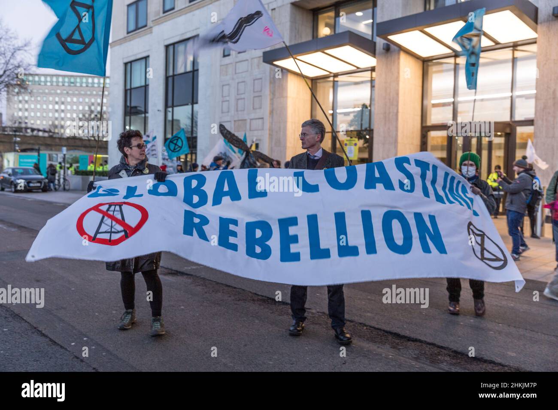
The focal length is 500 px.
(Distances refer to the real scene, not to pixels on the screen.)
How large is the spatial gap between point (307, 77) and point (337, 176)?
1838 centimetres

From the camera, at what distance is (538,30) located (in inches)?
568

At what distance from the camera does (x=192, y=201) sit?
4711 millimetres

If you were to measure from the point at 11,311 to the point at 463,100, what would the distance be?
52.9 ft

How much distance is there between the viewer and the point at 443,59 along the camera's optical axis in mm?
17969

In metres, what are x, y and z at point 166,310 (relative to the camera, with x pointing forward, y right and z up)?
(5.67, -1.29, -1.21)

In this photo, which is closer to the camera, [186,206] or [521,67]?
[186,206]

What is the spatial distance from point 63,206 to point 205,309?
53.0ft

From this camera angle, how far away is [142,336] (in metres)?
4.70

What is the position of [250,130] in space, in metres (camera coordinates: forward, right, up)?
(23.38, -1.32, 3.53)

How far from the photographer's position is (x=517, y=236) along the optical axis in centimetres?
985

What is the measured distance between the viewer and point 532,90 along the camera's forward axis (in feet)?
51.5

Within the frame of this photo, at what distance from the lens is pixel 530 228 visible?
13141 millimetres

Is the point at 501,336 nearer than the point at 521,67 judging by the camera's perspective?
Yes

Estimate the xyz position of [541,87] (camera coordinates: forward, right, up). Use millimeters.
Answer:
(14430, 7632, 3413)

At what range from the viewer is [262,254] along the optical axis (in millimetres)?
4410

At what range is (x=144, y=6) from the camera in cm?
3259

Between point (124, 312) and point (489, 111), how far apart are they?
15010mm

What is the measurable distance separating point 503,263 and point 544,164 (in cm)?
949

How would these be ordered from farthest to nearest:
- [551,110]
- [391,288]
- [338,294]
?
[551,110] → [391,288] → [338,294]

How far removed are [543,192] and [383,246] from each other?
445 inches
